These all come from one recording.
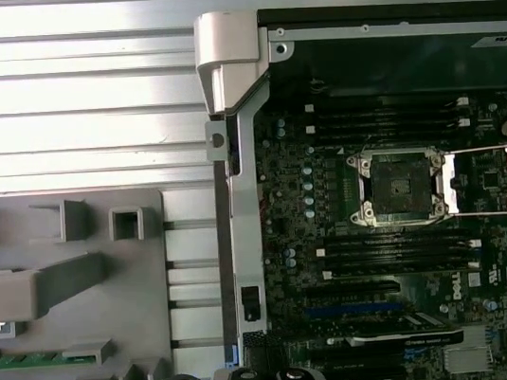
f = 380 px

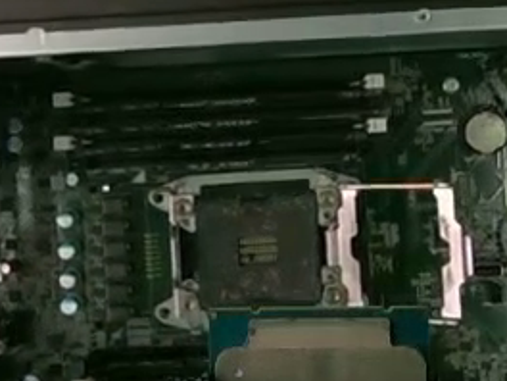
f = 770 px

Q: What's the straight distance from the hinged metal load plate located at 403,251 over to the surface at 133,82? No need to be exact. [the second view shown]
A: 156 millimeters
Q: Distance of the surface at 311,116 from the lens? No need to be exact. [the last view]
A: 369 millimeters
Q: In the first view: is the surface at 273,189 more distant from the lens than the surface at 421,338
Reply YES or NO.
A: YES
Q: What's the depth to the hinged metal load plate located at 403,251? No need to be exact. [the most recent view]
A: 375 millimeters
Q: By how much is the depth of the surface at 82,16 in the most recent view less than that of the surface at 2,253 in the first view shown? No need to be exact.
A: 137 millimeters
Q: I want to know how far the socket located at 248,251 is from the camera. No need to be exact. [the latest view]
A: 375 millimeters
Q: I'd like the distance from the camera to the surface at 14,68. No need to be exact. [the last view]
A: 362 millimeters
